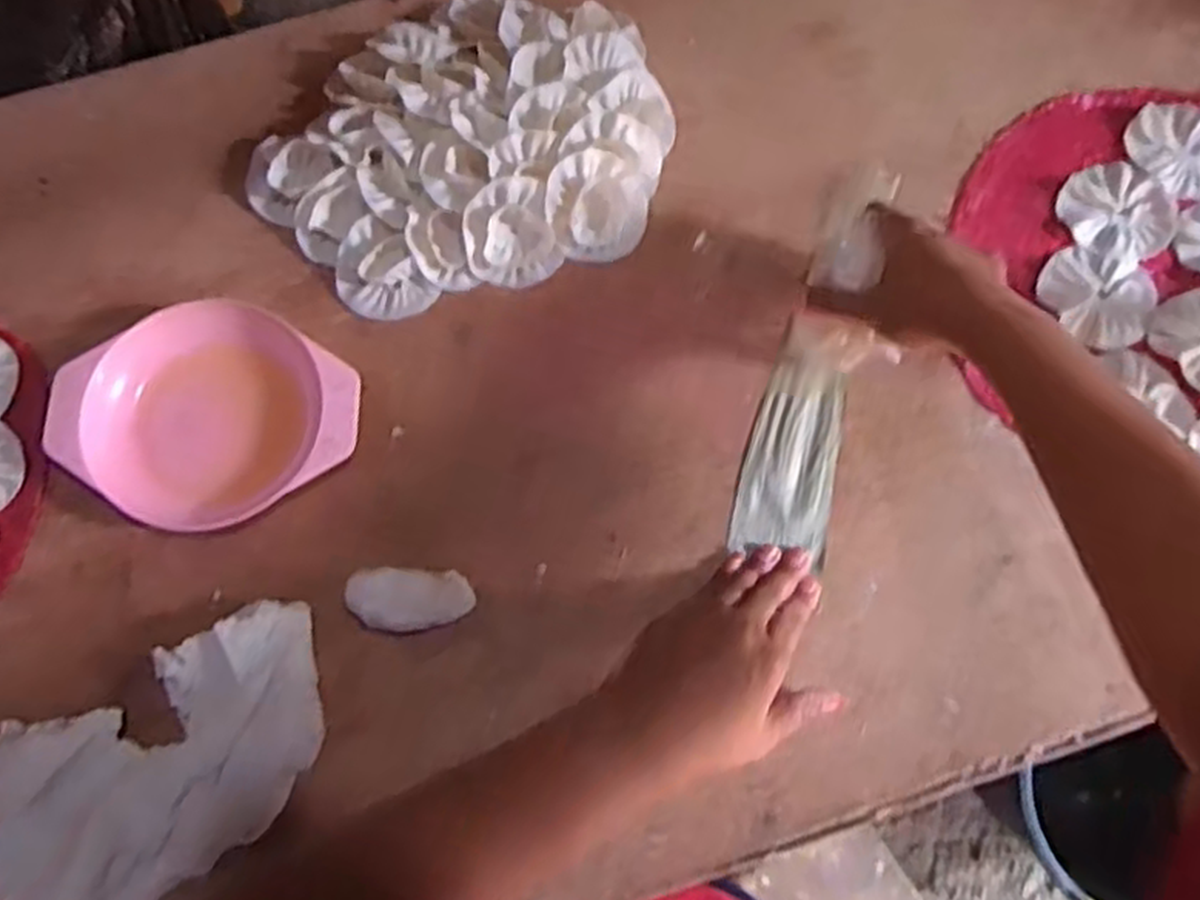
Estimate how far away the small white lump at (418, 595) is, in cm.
54.8
